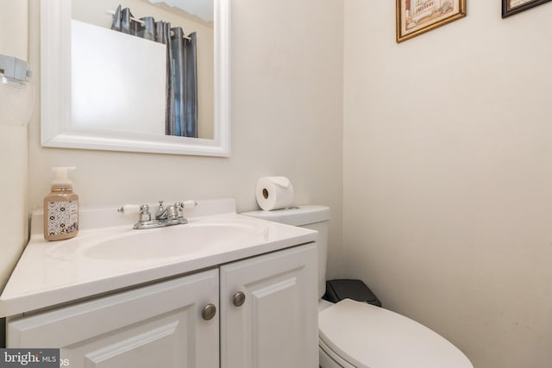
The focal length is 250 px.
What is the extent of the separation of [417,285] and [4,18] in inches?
62.9

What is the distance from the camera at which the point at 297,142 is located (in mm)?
1293

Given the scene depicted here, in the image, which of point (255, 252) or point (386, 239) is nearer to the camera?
point (255, 252)

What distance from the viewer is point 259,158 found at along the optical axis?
115cm

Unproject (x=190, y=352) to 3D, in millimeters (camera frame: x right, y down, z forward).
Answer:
(-165, 324, 480)

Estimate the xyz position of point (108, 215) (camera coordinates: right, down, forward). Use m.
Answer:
(-0.52, 0.10, 0.77)

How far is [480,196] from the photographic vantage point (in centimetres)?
100

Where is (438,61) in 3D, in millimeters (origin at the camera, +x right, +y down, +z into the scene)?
(730, -550, 1121)

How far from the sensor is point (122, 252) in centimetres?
69

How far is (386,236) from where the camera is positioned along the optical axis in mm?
1310

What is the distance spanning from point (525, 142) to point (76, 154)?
4.94 ft

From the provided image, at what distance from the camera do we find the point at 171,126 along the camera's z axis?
0.92 m

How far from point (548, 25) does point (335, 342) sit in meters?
1.30

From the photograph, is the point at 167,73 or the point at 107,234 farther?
the point at 167,73

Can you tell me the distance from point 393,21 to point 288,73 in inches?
24.4

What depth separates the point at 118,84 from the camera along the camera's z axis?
828mm

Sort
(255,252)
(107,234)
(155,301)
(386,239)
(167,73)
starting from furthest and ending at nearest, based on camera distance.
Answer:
(386,239) → (167,73) → (107,234) → (255,252) → (155,301)

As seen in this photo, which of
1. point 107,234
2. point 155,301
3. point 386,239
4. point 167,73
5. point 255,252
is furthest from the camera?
point 386,239

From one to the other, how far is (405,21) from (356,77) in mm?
334

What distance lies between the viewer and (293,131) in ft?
4.19

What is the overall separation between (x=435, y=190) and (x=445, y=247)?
0.25 m

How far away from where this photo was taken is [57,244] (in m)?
0.61

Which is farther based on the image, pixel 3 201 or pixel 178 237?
pixel 178 237
